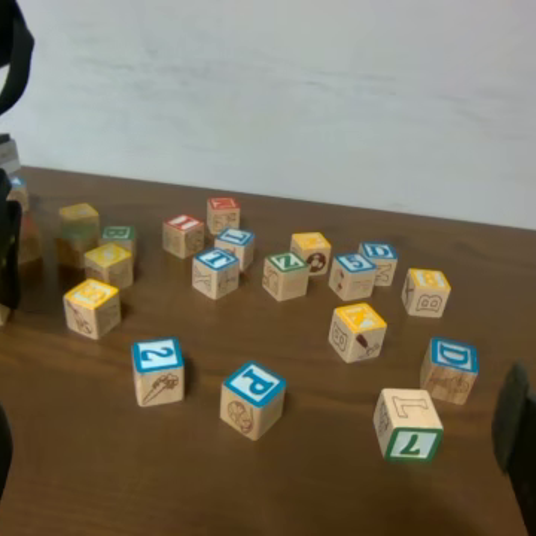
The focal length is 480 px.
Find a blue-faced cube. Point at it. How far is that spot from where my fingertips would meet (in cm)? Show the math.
Where the fingertips would meet: at (247, 443), depth ≈ 9.5 cm
Blue-faced cube: at (353, 268), depth ≈ 42.5 cm
Ahead = object depth - fingertip depth = 42.5 - 9.5 = 33.0 cm
Right of the fingertips ≈ 9.2 cm
Down from the fingertips ≈ -3.2 cm
Distance = √(ahead² + right² + down²) = √(33.0² + 9.2² + (-3.2)²) = 34.4 cm
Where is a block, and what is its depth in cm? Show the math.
Pixel: (255, 387)
Edge pixels: (232, 427), (271, 372)
Size in pixels = √((271 - 232)² + (427 - 372)²) = 67 px
Real size ≈ 4.2 cm
Distance = focal length × real size / size in pixels = 480 × 4.2 / 67 = 30.1 cm
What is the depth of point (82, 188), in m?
0.599
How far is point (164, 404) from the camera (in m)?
0.317
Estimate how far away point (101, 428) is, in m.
0.297
